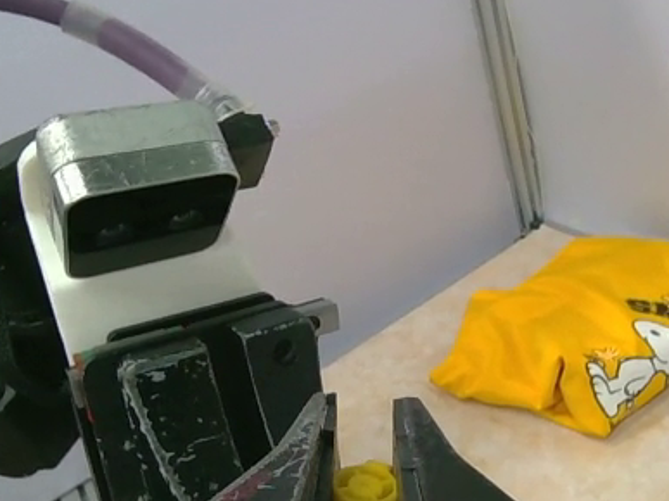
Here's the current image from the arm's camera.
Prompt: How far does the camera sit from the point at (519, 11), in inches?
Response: Roughly 34.9 in from the viewpoint.

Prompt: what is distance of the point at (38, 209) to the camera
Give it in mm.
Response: It's roughly 182 mm from the lens.

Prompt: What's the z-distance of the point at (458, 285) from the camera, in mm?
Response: It's about 922 mm away.

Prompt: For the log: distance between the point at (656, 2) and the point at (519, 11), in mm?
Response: The distance is about 211 mm.

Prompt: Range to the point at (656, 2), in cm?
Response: Its depth is about 70.7 cm.

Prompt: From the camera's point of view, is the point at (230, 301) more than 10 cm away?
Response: Yep.

